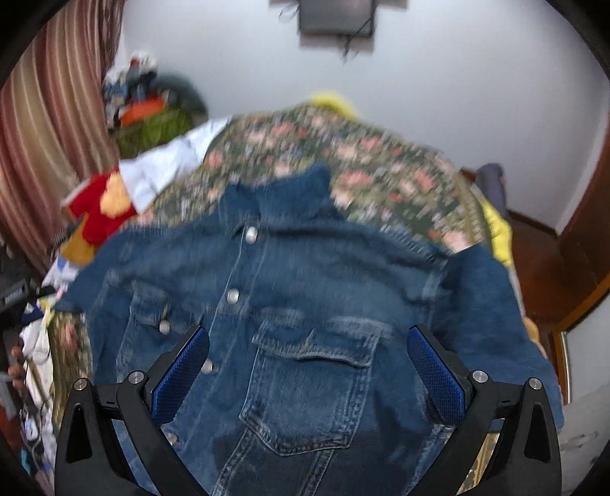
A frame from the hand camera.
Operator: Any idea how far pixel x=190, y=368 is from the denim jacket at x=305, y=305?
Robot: 192 mm
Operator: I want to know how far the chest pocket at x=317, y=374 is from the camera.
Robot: 215 mm
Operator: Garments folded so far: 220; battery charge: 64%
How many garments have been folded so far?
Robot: So far, 220 garments have been folded.
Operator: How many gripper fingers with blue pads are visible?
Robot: Two
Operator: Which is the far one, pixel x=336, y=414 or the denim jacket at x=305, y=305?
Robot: The denim jacket at x=305, y=305
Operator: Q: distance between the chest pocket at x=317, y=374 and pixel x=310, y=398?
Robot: 26 mm
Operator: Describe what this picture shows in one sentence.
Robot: A robot gripper with blue-padded fingers is held over a blue denim garment spread on a floral-covered surface, with a striped curtain and a pale wall behind.
